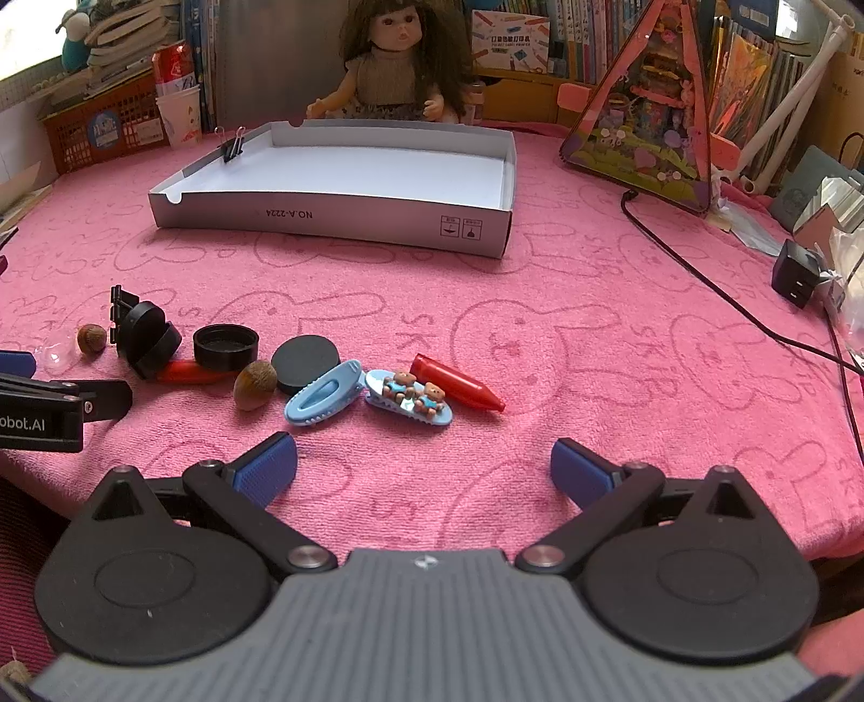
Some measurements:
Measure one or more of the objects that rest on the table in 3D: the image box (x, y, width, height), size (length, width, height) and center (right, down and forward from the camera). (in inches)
brown nut: [233, 361, 44, 50], [0.8, 0.5, 0.7], [-3.0, 0.7, 6.5] in
blue hair clip: [285, 360, 79, 66], [1.4, 0.6, 0.7], [-1.8, 0.8, 6.5] in

